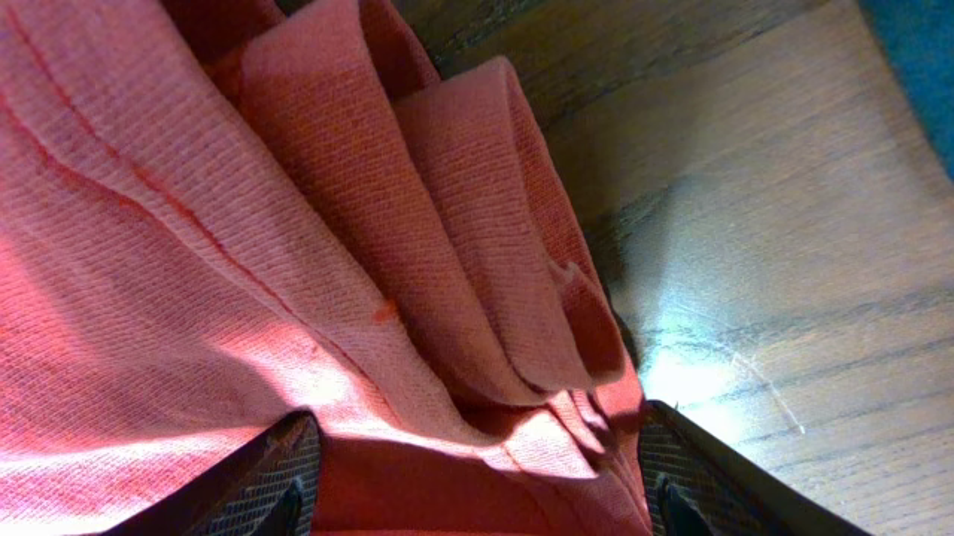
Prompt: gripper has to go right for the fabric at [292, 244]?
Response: No

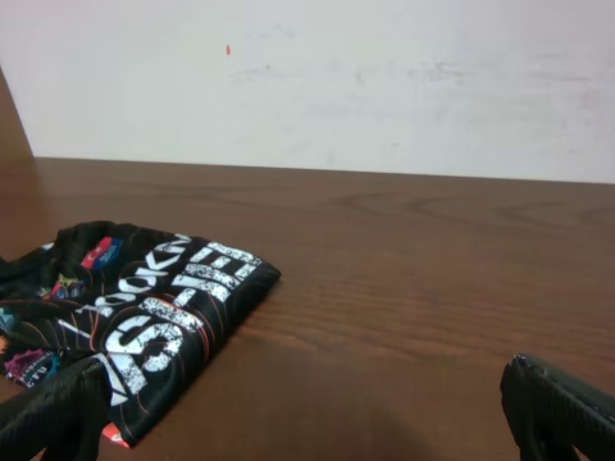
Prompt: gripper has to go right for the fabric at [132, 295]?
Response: No

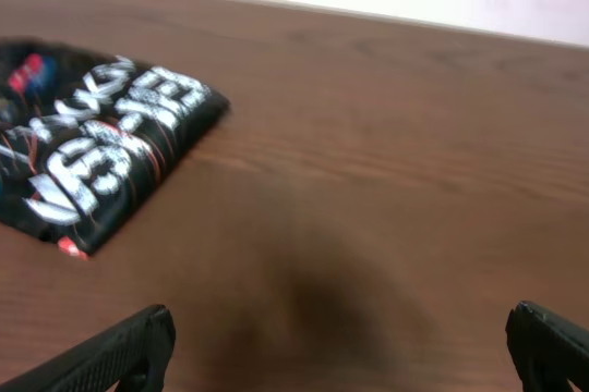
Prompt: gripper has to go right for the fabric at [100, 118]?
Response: No

